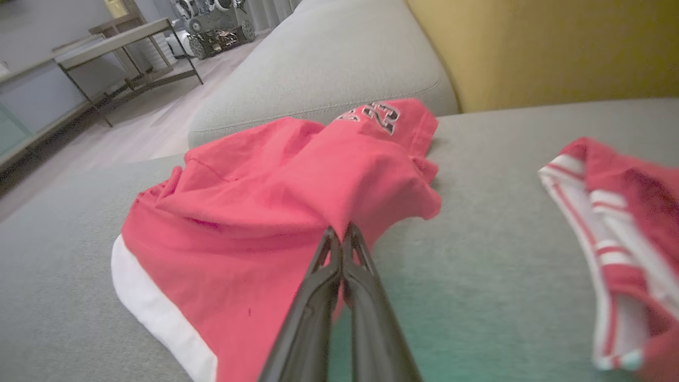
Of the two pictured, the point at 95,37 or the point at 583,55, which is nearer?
the point at 583,55

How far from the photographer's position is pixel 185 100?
1829mm

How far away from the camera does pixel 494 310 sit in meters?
0.139

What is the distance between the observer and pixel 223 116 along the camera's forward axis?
1.730ft

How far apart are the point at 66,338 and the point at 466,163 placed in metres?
0.348

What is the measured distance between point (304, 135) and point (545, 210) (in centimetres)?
19.7

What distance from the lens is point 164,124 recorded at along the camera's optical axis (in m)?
1.585

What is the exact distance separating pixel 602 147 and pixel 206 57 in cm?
340.7

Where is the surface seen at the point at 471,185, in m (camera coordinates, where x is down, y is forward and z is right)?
(-0.020, 0.204, 0.103)

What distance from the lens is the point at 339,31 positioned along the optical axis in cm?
69.5

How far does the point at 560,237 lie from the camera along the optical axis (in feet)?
0.520

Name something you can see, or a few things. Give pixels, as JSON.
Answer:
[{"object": "garment", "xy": [296, 196]}]

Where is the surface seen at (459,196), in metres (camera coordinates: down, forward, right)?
(-0.012, 0.198, 0.090)

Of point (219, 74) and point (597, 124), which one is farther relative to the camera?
point (219, 74)

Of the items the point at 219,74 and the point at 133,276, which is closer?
the point at 133,276

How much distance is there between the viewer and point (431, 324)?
0.141 meters

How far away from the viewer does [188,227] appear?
7.53 inches

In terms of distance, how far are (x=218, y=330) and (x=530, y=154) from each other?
269mm
